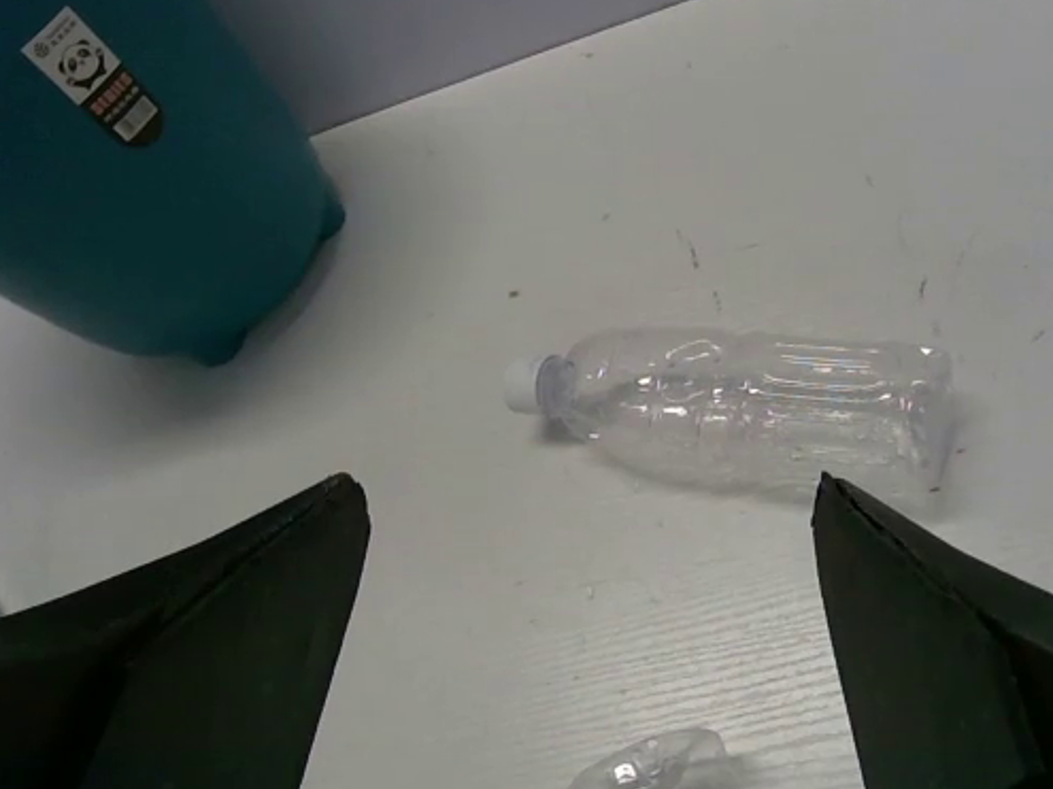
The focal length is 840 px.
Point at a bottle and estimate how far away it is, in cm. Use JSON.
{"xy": [711, 409], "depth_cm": 39.2}
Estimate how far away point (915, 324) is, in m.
0.413
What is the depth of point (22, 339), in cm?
64.8
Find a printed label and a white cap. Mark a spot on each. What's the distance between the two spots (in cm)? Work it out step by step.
Printed label: at (77, 62), depth ≈ 38.7 cm
White cap: at (522, 377), depth ≈ 41.6 cm
Offset across the image ≈ 25.3 cm
Depth offset = 41.6 − 38.7 = 2.9 cm
Distance = √(offset across the image² + depth offset²) = √(25.3² + 2.9²) = 25.5 cm
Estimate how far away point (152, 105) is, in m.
0.425
